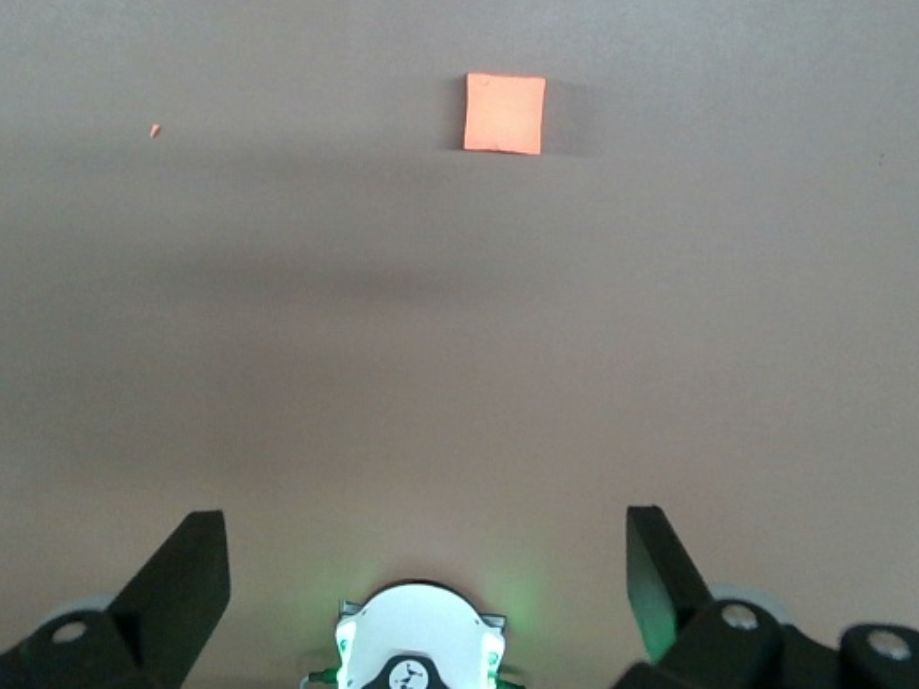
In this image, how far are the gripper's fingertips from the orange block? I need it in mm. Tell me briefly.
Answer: Distance from the fingertips to the orange block: 423 millimetres.
